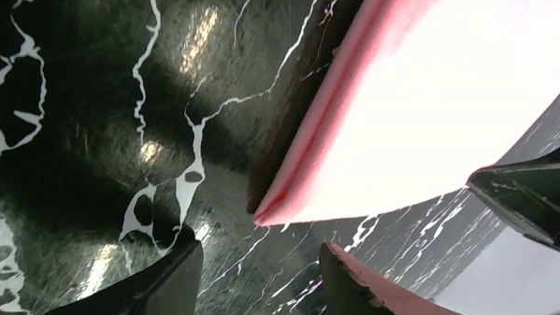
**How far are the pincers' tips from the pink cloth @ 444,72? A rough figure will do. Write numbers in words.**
eleven centimetres

